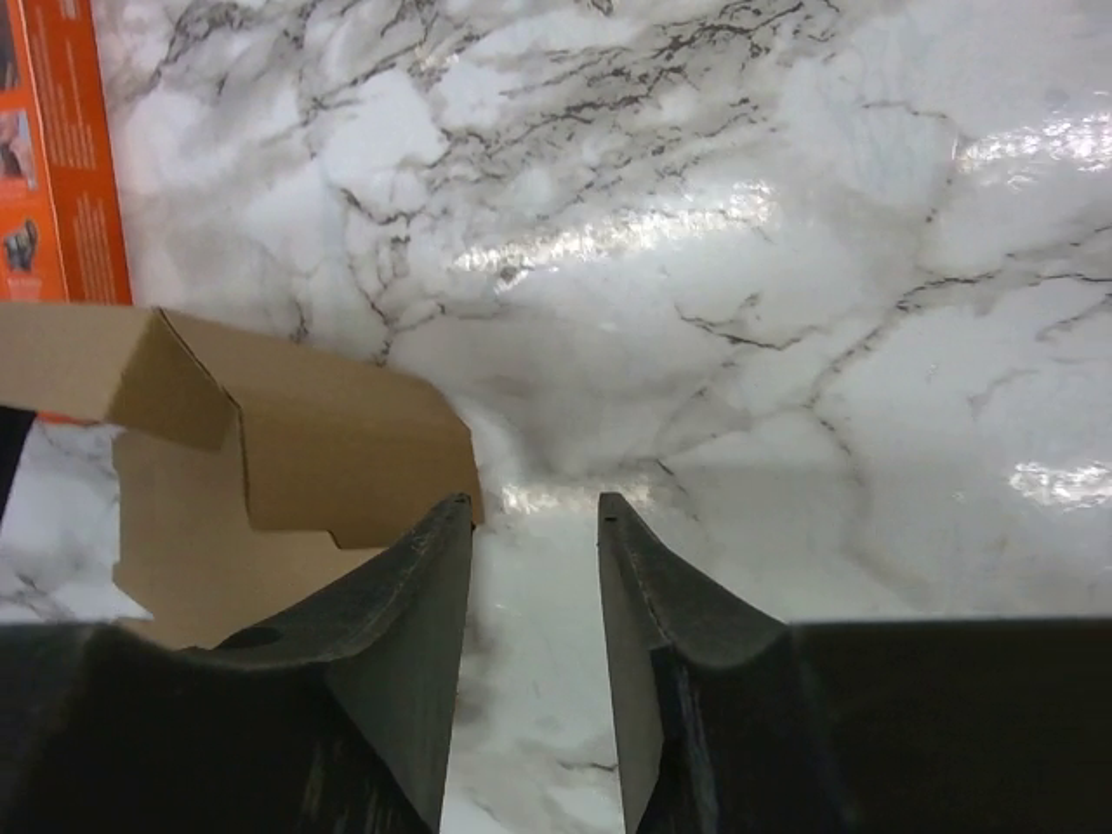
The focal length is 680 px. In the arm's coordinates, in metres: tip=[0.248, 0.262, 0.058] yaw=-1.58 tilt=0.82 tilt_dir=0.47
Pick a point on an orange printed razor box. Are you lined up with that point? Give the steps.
Orange printed razor box: at (59, 204)
Spot straight below the gripper: (608, 468)
Gap right in the picture ≈ -0.191 m
Gap up in the picture ≈ 0.080 m
Picture right, in the arm's axes = (cos(yaw), sin(yaw)) = (cos(-1.58), sin(-1.58)) = (-0.009, -1.000)
Picture up, in the arm's axes = (-sin(yaw), cos(yaw)) = (1.000, -0.009)
Move = gap right · picture right + gap up · picture up = -0.191 · (-0.009, -1.000) + 0.080 · (1.000, -0.009) = (0.082, 0.190) m
New position = tip + move = (0.248, 0.262) + (0.082, 0.190) = (0.330, 0.452) m
Distance to move = √(0.082² + 0.190²) = 0.207 m
Lined up (within 0.02 m)? 0.207 ≥ 0.02, so no
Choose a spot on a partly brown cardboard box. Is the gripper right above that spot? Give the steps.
Partly brown cardboard box: at (275, 459)
Spot straight below the gripper: (608, 468)
Gap right in the picture ≈ -0.048 m
Gap up in the picture ≈ 0.013 m
Picture right, in the arm's axes = (cos(yaw), sin(yaw)) = (cos(-1.58), sin(-1.58)) = (-0.009, -1.000)
Picture up, in the arm's axes = (-sin(yaw), cos(yaw)) = (1.000, -0.009)
Move = gap right · picture right + gap up · picture up = -0.048 · (-0.009, -1.000) + 0.013 · (1.000, -0.009) = (0.013, 0.048) m
New position = tip + move = (0.248, 0.262) + (0.013, 0.048) = (0.261, 0.310) m
Distance to move = √(0.013² + 0.048²) = 0.050 m
Lined up (within 0.02 m)? 0.050 ≥ 0.02, so no
